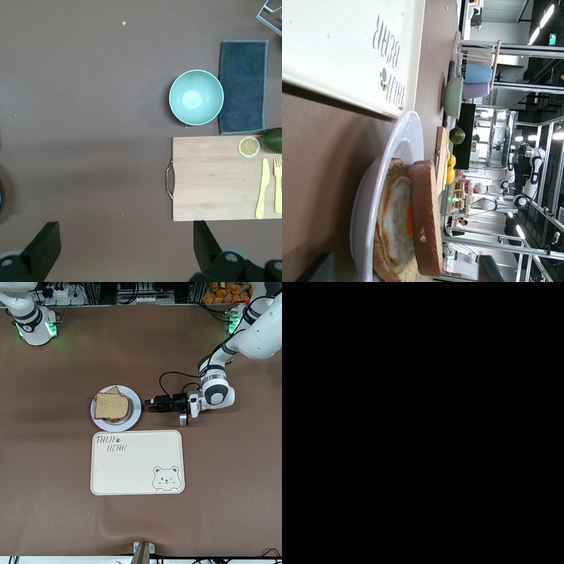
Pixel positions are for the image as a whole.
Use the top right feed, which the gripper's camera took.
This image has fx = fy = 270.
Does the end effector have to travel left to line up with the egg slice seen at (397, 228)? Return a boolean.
true
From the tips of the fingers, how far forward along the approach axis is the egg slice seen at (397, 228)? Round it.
roughly 9 cm
